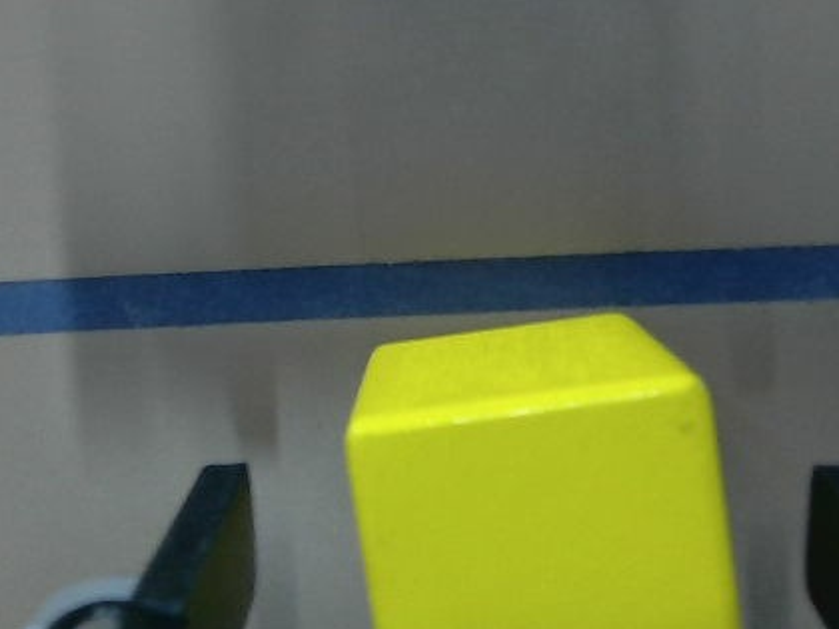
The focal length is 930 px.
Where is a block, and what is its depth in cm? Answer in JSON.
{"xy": [538, 478], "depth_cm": 12.7}
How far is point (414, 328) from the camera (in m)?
0.178
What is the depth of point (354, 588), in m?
0.182
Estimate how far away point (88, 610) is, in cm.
9.8
